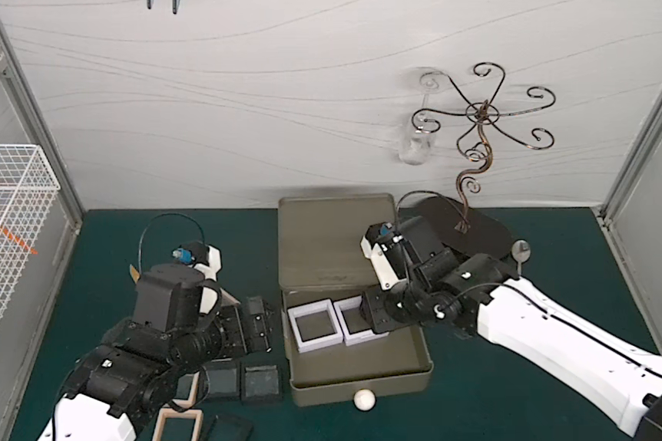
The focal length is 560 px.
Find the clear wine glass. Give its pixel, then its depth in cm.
(427, 83), 97.4 cm
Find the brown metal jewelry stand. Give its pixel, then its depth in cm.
(458, 226), 118.7 cm
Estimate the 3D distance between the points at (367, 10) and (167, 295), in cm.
62.7
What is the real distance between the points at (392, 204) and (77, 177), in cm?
68.1
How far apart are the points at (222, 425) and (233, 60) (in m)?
0.628
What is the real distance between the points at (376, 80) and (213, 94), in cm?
30.4
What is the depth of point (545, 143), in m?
0.884
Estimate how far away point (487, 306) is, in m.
0.576
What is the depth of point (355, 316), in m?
0.876
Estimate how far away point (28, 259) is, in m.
0.742
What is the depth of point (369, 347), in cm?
85.1
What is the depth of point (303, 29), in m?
0.952
